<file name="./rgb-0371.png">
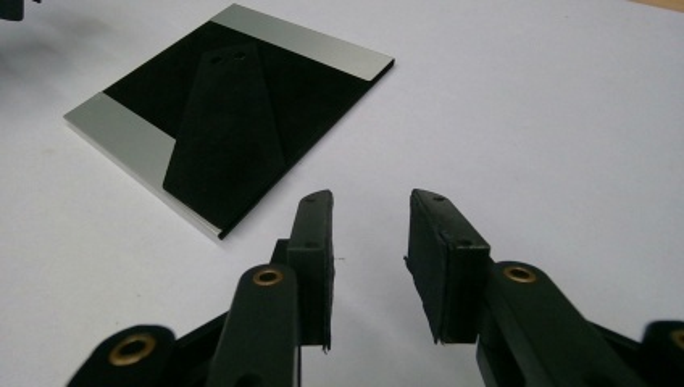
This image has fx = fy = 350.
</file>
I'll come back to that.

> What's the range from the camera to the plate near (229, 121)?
In camera coordinates, the plate near (229, 121) has a depth of 8.2 inches.
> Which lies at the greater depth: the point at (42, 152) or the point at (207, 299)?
Between the point at (42, 152) and the point at (207, 299), the greater distance from the camera belongs to the point at (42, 152).
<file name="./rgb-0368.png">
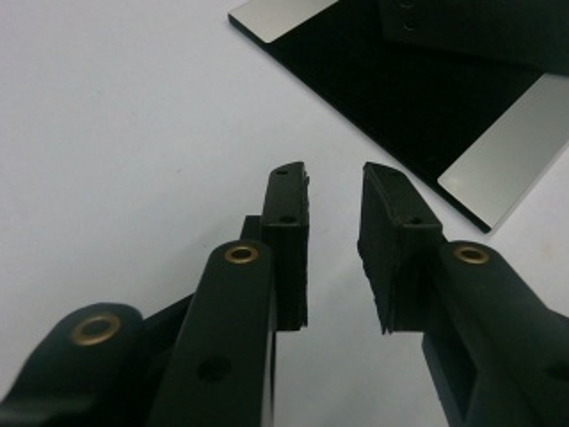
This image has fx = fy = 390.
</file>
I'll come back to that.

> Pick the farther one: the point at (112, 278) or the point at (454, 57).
Comparing the point at (112, 278) with the point at (454, 57), the object at greater depth is the point at (454, 57).
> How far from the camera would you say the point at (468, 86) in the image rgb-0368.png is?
The camera's distance to the point at (468, 86) in the image rgb-0368.png comes out to 7.2 inches.
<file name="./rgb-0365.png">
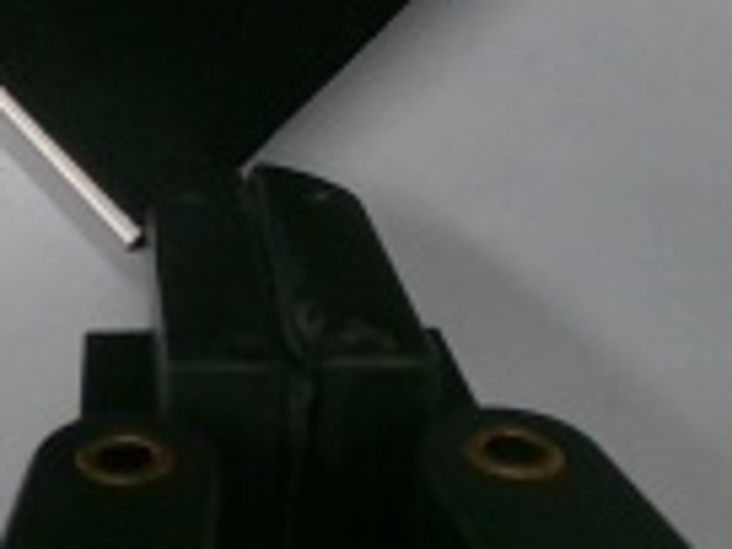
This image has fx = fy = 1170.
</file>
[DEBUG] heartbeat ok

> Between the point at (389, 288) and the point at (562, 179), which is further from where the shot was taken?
Of the point at (562, 179) and the point at (389, 288), the camera is farther from the point at (562, 179).
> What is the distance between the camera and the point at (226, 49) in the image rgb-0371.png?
The camera is separated from the point at (226, 49) in the image rgb-0371.png by 10.0 inches.
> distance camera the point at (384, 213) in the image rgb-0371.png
The camera's distance to the point at (384, 213) in the image rgb-0371.png comes out to 6.8 inches.
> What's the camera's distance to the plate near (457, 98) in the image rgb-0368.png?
The plate near (457, 98) in the image rgb-0368.png appears at a camera distance of 7.1 inches.
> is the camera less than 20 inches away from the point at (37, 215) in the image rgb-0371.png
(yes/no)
Yes
